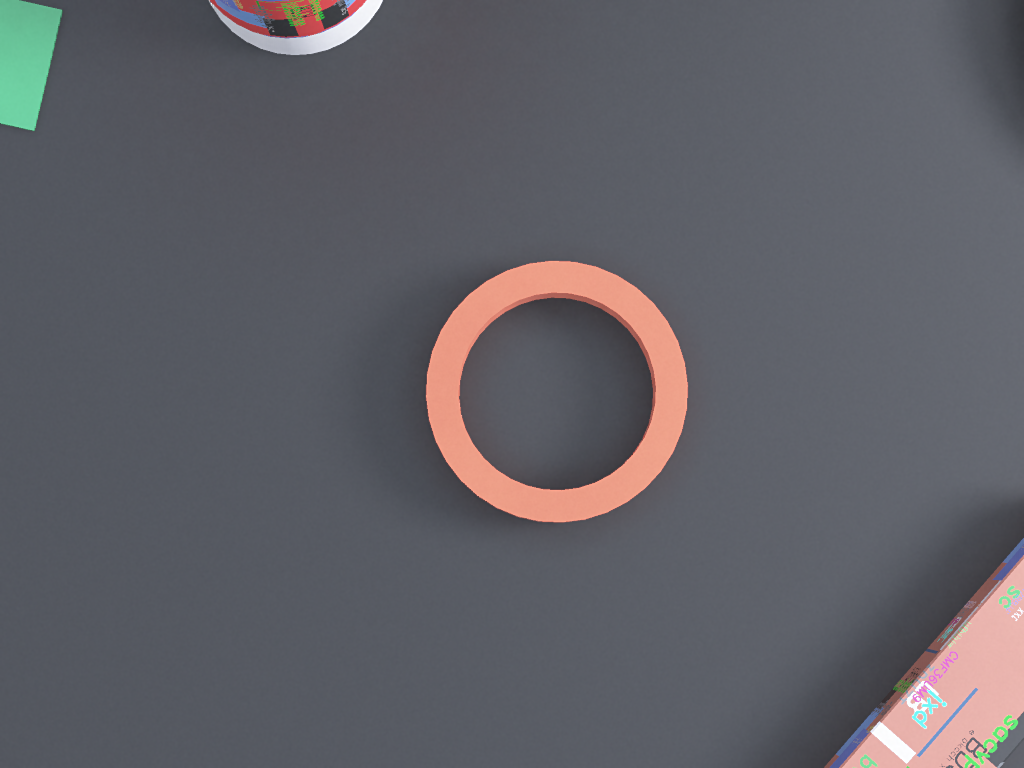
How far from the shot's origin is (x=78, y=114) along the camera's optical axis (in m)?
1.196

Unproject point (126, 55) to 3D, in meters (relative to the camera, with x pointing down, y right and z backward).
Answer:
(-0.129, -0.152, -1.197)

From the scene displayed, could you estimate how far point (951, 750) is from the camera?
114.7cm

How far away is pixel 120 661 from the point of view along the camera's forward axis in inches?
46.64

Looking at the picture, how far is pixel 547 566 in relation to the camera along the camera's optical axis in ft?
3.893

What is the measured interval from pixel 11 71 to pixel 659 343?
27.7cm

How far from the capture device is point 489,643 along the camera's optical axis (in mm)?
1185

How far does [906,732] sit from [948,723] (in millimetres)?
16

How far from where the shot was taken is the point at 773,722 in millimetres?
1183

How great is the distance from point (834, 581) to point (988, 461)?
76 millimetres

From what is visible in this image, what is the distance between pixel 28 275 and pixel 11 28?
0.320ft

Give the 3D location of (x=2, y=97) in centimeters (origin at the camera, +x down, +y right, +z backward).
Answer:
(-11.3, -20.0, -119.4)

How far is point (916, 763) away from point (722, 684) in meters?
0.084

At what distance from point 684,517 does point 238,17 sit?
259 millimetres

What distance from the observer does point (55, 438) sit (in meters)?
1.189

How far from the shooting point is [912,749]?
3.762 feet

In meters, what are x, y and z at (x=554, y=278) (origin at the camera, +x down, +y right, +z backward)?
(-0.041, 0.016, -1.168)

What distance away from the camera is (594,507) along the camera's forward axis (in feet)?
3.818
